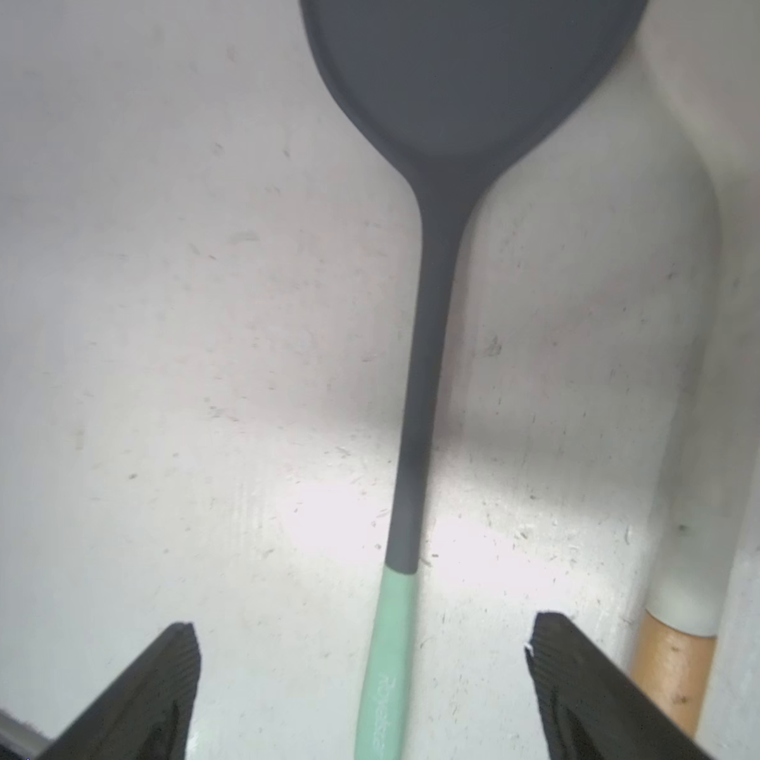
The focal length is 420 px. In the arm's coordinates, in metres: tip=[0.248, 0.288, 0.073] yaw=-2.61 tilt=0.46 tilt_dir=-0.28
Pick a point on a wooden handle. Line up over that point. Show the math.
Wooden handle: at (674, 678)
Where the gripper would land: (390, 520)
Gap right in the image ≈ 0.087 m
Gap up in the image ≈ -0.030 m
Image right, in the arm's axes = (cos(yaw), sin(yaw)) = (cos(-2.61), sin(-2.61)) = (-0.862, -0.507)
Image up, in the arm's axes = (-sin(yaw), cos(yaw)) = (0.507, -0.862)
Move = gap right · image right + gap up · image up = 0.087 · (-0.862, -0.507) + (-0.030) · (0.507, -0.862) = (-0.090, -0.018) m
Target = tip + move = (0.248, 0.288) + (-0.090, -0.018) = (0.158, 0.270) m
Distance to move = √((-0.090)² + (-0.018)²) = 0.092 m
Already lined up (within 0.02 m)? 0.092 ≥ 0.02, so no
